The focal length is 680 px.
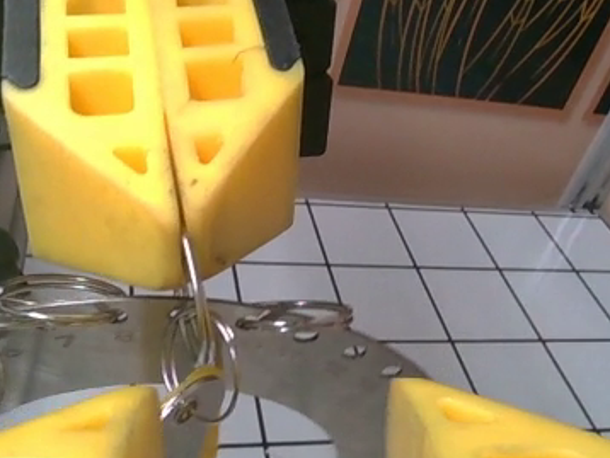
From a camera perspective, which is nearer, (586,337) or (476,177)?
(586,337)

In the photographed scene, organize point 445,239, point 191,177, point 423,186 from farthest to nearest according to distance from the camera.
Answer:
point 423,186, point 445,239, point 191,177

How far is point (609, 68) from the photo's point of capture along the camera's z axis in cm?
84.4

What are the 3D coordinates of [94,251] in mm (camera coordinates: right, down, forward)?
(-34, 4, 107)

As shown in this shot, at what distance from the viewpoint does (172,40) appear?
113 millimetres

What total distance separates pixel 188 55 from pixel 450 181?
2.698ft

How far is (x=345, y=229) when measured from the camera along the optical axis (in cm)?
75.9

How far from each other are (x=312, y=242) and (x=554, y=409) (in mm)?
277

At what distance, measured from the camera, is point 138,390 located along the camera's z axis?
87mm

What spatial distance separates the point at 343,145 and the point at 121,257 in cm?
73.7

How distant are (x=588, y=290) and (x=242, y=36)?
74.1cm

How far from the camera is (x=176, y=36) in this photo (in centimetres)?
11.4

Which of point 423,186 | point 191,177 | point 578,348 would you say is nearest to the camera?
point 191,177

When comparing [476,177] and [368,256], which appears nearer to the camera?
[368,256]

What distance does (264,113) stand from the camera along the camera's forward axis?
10.8 centimetres

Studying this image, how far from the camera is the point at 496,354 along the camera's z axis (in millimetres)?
665

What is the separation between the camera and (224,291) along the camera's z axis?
0.644 metres

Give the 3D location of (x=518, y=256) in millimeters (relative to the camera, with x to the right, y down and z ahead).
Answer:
(244, 30, 796)

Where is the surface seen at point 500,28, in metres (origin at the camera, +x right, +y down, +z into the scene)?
(0.225, -0.233, 0.776)

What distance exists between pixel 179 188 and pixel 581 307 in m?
0.731

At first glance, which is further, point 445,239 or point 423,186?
point 423,186

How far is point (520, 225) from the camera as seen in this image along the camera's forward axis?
843 mm

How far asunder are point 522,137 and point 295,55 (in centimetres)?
82.5
